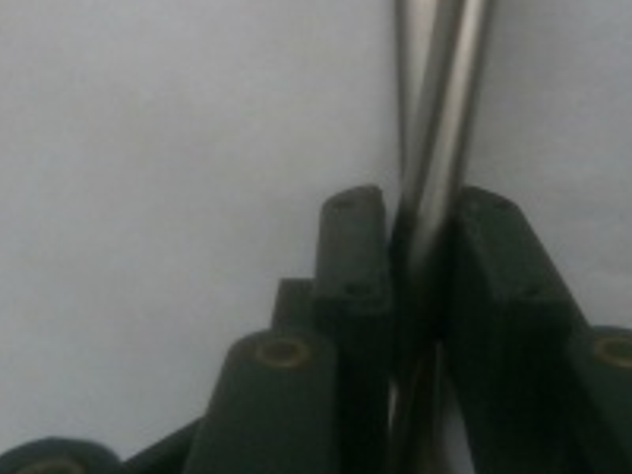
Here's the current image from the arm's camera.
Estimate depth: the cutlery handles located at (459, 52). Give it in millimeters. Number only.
87
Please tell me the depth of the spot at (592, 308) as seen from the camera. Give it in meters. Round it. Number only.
0.11
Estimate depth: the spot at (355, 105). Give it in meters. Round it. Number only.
0.11
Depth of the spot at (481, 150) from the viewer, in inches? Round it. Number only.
4
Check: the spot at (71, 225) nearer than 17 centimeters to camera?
yep
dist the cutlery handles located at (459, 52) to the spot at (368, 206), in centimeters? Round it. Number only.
2
